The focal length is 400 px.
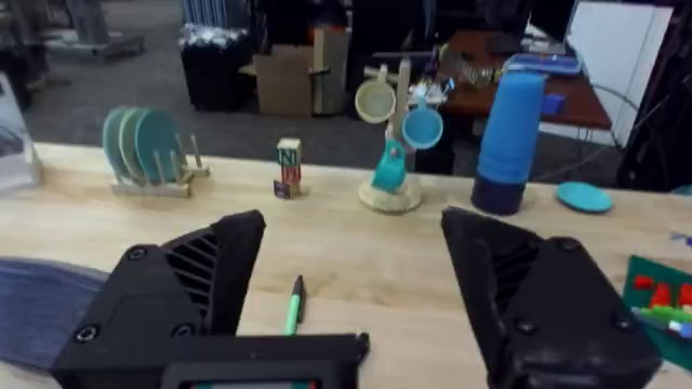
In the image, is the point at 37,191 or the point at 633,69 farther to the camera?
the point at 633,69

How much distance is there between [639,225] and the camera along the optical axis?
1.889 ft

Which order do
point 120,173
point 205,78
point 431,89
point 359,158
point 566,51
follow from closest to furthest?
point 120,173 → point 431,89 → point 566,51 → point 359,158 → point 205,78

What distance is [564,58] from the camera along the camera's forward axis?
5.791 feet

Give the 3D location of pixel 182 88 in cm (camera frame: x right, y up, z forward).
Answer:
(-168.9, 101.1, 396.5)

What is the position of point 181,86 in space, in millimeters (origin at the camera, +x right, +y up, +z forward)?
(-1714, 1031, 4000)

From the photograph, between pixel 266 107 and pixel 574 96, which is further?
pixel 266 107

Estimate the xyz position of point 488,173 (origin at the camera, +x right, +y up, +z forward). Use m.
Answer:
(0.198, 0.022, 0.571)

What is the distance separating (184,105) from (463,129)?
2.420 metres

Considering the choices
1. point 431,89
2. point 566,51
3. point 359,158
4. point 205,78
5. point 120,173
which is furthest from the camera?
point 205,78

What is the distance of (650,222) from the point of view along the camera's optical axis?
58.5 cm

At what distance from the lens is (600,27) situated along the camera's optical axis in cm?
267.6

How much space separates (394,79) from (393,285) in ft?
0.890

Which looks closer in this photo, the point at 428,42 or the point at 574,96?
the point at 574,96

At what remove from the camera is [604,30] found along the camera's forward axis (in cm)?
268.0

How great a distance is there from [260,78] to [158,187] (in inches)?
109.98

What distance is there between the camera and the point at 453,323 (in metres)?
0.418

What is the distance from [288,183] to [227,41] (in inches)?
116.85

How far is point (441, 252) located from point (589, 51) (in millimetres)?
2913

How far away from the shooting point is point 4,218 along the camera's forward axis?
56.4cm

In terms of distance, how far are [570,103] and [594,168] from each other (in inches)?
58.44

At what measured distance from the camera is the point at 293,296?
1.425ft

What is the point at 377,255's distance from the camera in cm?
51.0
